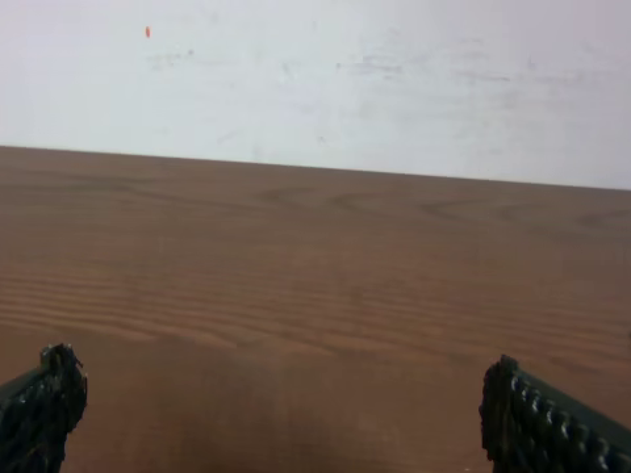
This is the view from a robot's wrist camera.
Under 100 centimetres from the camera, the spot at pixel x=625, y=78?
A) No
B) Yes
B
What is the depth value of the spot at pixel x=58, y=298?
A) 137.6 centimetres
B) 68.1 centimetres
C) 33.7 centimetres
C
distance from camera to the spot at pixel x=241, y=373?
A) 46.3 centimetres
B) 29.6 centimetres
B
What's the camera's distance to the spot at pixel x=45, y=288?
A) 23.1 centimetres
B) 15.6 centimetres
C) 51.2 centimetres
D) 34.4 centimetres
D
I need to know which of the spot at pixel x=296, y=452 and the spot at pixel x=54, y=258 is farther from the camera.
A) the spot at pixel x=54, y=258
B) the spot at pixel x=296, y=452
A
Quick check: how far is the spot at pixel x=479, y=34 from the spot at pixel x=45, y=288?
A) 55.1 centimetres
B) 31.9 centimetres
A
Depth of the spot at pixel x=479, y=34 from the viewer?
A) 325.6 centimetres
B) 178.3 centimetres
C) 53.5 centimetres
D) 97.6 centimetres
C
